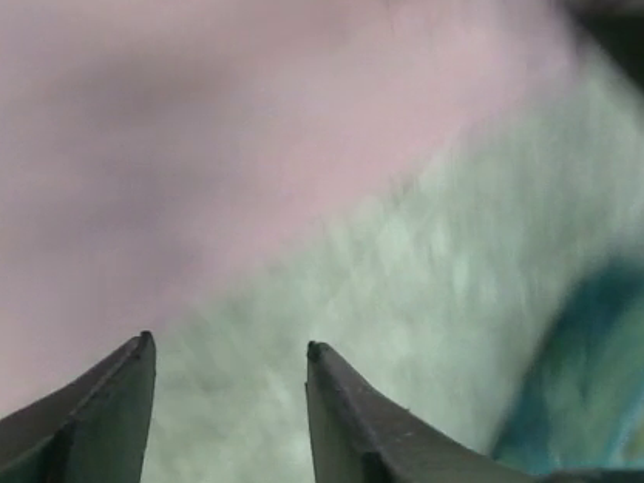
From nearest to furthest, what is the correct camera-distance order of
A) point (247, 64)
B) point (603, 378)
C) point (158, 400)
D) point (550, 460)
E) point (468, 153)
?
point (247, 64), point (158, 400), point (468, 153), point (603, 378), point (550, 460)

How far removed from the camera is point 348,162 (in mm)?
279

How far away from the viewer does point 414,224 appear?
0.325 m

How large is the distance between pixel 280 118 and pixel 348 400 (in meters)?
0.165

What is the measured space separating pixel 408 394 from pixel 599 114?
0.211m

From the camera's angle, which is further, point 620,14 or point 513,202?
point 513,202

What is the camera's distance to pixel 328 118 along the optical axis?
0.262m

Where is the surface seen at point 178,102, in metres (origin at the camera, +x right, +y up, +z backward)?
(-0.051, 0.050, -0.215)

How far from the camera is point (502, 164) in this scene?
355mm

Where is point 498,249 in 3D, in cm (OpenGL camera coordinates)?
(10.7, -0.5, -38.5)

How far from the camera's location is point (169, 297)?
0.242m

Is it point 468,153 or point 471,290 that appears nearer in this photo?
point 468,153

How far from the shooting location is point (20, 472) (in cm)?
6.3

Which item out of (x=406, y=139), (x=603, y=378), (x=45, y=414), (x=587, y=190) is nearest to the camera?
(x=45, y=414)

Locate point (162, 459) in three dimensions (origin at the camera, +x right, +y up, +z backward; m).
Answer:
(-0.074, -0.102, -0.272)

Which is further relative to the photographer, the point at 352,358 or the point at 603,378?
the point at 603,378

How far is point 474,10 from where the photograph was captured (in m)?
0.295

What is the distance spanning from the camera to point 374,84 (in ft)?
0.892

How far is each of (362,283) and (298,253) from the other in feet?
0.165

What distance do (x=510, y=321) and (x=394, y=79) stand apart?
0.222 m

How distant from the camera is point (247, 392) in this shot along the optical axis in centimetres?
29.2

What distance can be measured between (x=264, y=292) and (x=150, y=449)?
90mm

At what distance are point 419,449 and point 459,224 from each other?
27.7 centimetres
